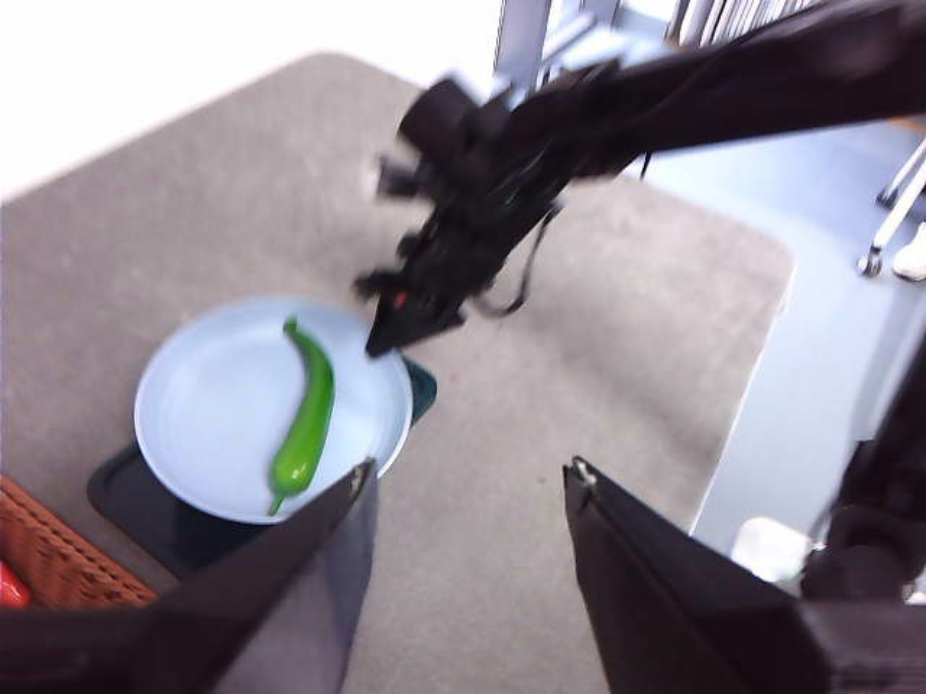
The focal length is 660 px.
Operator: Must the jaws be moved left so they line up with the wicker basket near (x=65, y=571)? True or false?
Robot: true
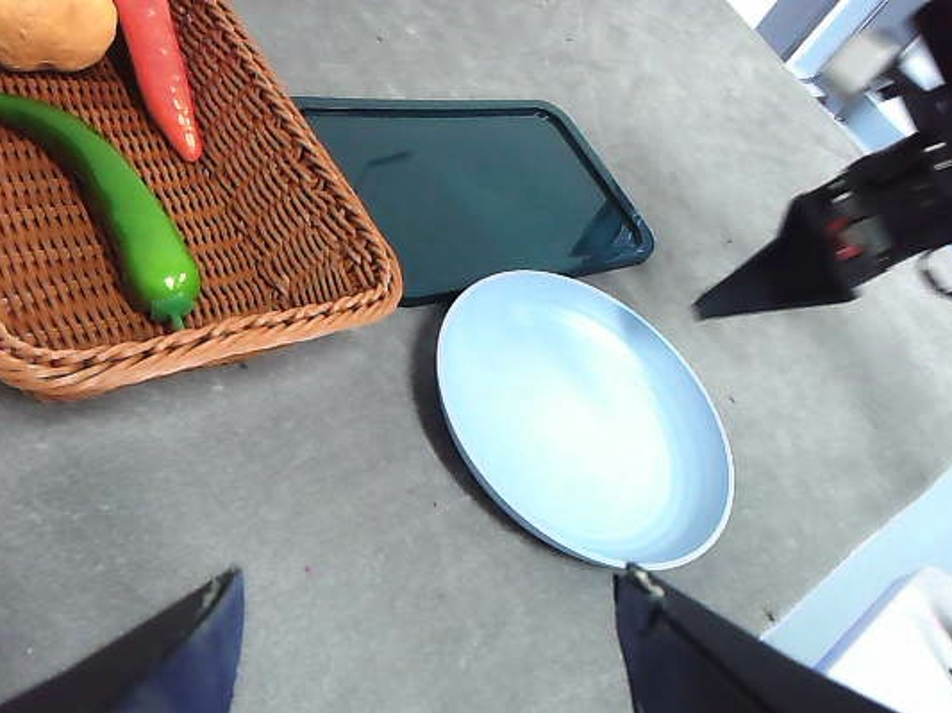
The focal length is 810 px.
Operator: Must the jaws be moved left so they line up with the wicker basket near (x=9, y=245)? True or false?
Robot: true
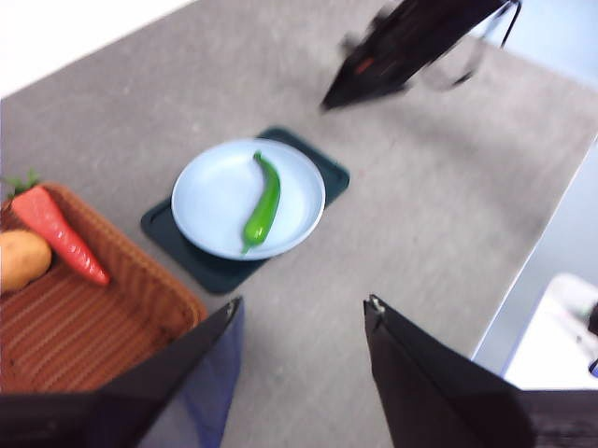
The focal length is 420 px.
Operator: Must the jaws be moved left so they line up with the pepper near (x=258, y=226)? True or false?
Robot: true
